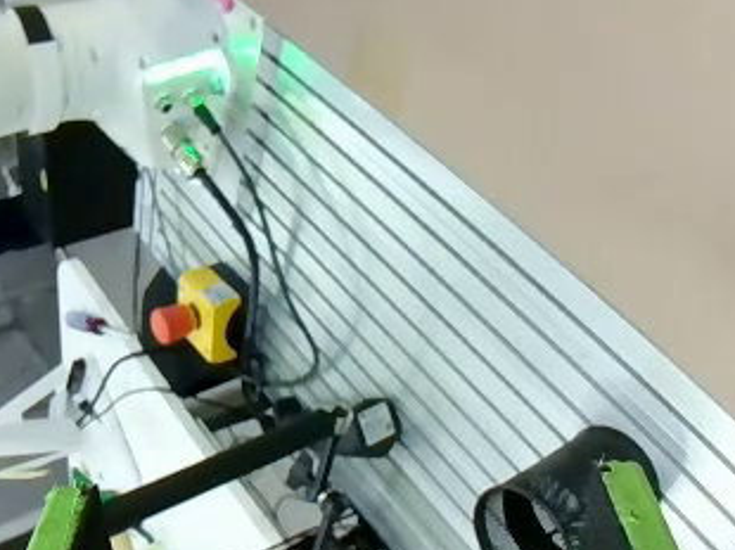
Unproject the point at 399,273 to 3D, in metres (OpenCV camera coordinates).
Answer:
(0.026, -0.001, 0.708)

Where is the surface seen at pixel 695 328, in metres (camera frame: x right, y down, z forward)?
(0.131, 0.021, 0.327)

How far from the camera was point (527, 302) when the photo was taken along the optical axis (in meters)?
0.599

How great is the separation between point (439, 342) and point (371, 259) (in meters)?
0.096

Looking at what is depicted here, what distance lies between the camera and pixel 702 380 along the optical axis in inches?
13.00

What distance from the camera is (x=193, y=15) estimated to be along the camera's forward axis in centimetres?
77.5

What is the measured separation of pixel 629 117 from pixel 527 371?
321 mm

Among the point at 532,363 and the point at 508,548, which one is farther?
the point at 532,363

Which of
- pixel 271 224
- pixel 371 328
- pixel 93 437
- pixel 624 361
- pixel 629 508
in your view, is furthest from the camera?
pixel 93 437

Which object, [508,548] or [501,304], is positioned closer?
[508,548]

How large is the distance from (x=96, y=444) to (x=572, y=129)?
0.912 m

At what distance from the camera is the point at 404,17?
16.04 inches

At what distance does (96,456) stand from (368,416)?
0.493 metres

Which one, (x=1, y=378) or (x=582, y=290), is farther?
(x=1, y=378)

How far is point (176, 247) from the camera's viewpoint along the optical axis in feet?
3.372

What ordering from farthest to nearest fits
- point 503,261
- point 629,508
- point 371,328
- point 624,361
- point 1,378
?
point 1,378, point 371,328, point 503,261, point 624,361, point 629,508

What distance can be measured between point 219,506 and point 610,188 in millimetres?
672

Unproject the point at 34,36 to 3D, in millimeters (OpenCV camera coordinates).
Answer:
(-287, -209, 691)

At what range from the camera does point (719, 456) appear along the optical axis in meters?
0.497

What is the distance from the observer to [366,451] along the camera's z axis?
760 mm

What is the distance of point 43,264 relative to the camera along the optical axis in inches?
158.94

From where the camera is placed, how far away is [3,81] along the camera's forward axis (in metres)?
0.674

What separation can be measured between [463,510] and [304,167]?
0.335m
